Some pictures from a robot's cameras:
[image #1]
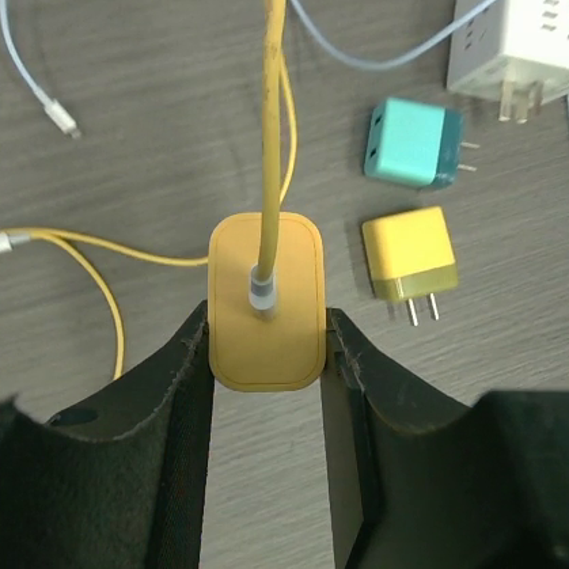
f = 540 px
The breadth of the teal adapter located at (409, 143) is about 0.049 metres.
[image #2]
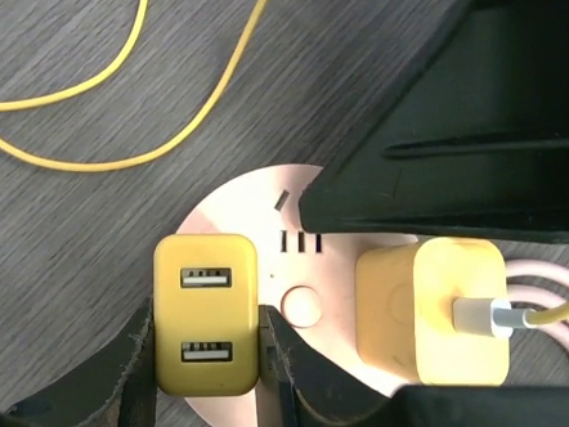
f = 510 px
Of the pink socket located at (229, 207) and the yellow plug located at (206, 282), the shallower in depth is the yellow plug.
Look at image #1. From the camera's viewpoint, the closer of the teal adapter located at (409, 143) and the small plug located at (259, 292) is the small plug.
